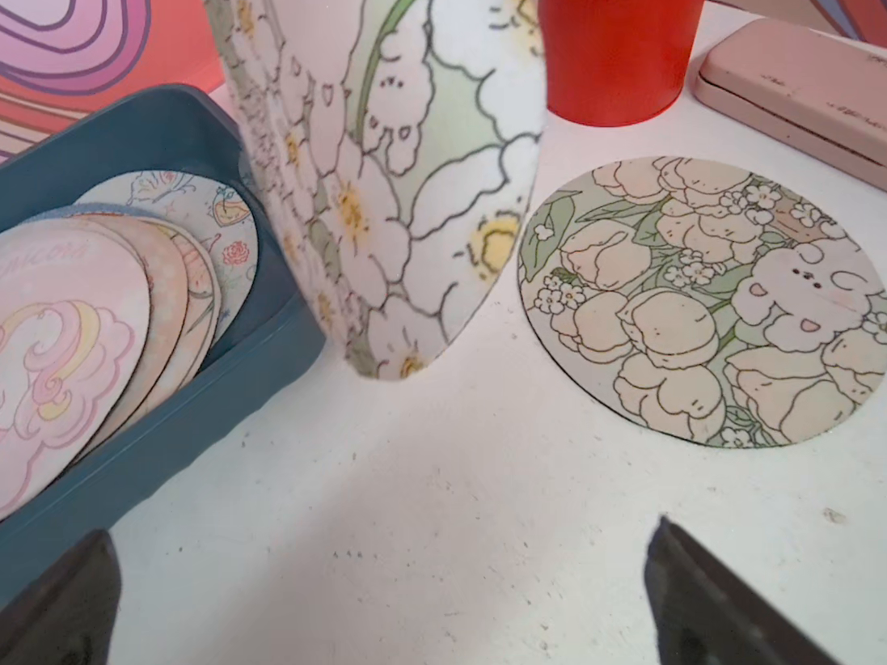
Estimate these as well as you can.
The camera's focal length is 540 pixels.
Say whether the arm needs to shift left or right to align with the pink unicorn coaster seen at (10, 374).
Left, that's it.
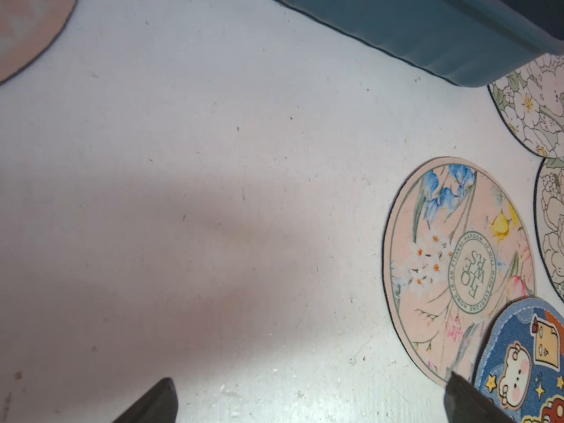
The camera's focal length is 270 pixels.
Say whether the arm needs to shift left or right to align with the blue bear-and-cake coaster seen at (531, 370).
Right, that's it.
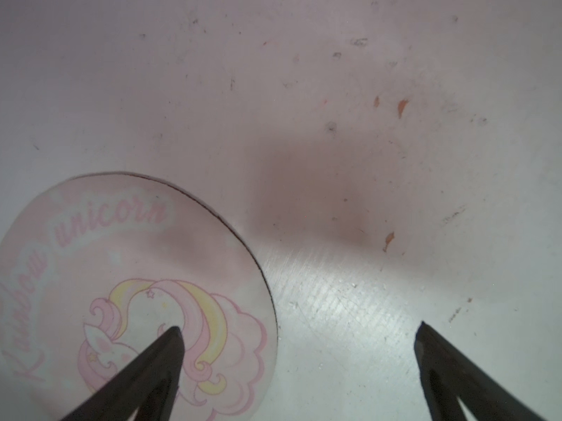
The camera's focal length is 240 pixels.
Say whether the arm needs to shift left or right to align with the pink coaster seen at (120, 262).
Left, that's it.
